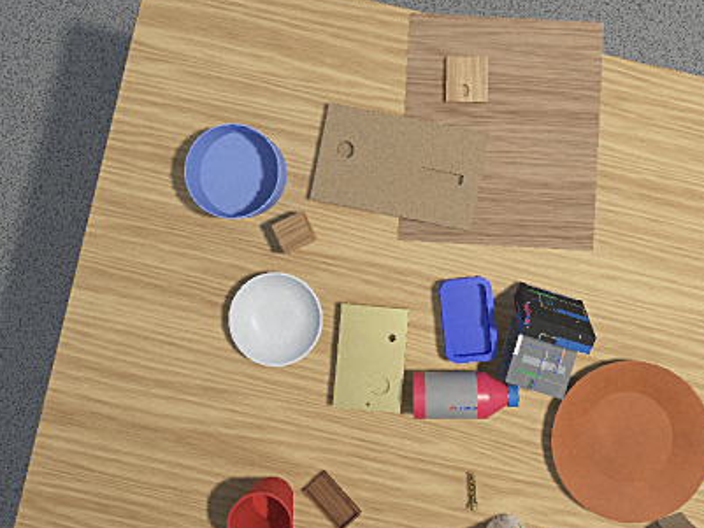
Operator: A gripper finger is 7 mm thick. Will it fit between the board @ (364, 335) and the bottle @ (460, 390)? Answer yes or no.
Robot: yes
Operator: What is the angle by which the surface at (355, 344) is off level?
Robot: 0 degrees
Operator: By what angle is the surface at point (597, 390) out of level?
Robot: 22 degrees
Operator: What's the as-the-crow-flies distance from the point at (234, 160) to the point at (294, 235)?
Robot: 138 mm
